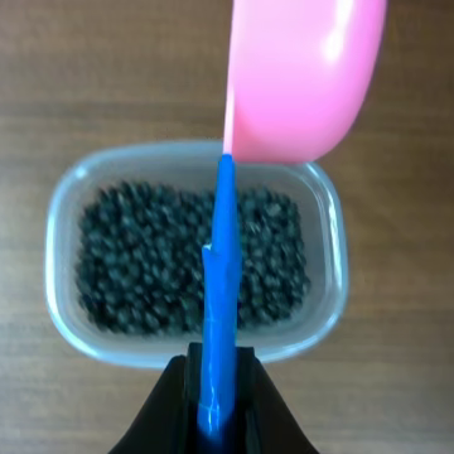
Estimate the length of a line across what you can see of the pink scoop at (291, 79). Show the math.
Physical size ~ 3.9 cm
Edges: (228, 75), (368, 84)
Size in the image = sqrt((368 - 228)**2 + (84 - 75)**2) = 140 px
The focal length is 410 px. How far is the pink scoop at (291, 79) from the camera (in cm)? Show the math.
Depth = focal length * physical size / size in the image = 410 * 3.9 / 140 = 11.4 cm
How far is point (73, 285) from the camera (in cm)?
22.4
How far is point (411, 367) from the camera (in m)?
0.28
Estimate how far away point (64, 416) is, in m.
0.27
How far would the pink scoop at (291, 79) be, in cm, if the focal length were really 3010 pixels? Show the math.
Depth = focal length * physical size / size in the image = 3010 * 3.9 / 140 = 83.8 cm
